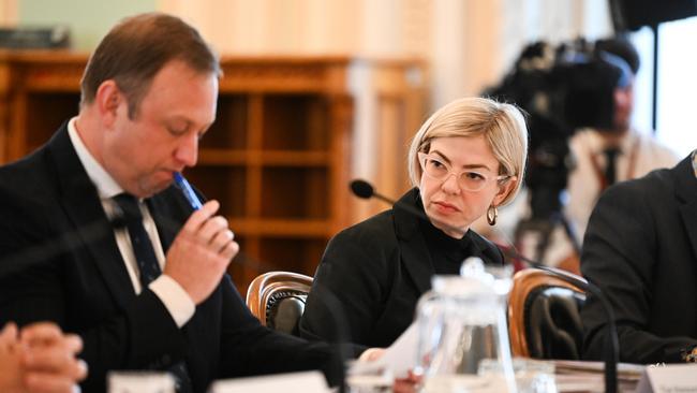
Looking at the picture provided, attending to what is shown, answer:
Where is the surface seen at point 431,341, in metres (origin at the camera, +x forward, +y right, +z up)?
(2.83, 0.10, -0.17)

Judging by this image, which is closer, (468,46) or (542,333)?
(542,333)

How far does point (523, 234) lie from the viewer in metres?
9.21

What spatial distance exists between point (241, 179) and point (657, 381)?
9313 millimetres

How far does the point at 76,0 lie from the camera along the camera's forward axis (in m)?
12.9

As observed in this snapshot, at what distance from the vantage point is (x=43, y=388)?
2682 millimetres

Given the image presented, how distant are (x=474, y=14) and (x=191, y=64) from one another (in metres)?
8.42

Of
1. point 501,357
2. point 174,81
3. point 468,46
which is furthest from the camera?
point 468,46

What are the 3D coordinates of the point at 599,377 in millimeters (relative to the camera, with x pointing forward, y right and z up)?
(3309, 350, -252)

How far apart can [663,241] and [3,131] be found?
756 centimetres

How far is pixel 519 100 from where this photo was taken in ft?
29.8

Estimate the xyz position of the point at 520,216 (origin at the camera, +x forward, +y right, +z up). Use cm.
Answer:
(1045, 76, -9)

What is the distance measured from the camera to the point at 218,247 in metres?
3.33

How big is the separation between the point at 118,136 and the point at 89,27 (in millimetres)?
9350

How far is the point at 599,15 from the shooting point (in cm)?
1154

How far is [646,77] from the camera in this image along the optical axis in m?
11.5

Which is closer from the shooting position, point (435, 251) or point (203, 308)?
point (203, 308)

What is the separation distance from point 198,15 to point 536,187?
12.5 ft

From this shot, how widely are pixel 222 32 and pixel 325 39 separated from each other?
59 centimetres

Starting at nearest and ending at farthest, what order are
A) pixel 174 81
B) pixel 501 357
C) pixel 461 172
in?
pixel 501 357 → pixel 174 81 → pixel 461 172

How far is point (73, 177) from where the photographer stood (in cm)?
358

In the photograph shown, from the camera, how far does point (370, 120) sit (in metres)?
11.9

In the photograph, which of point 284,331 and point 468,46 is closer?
point 284,331
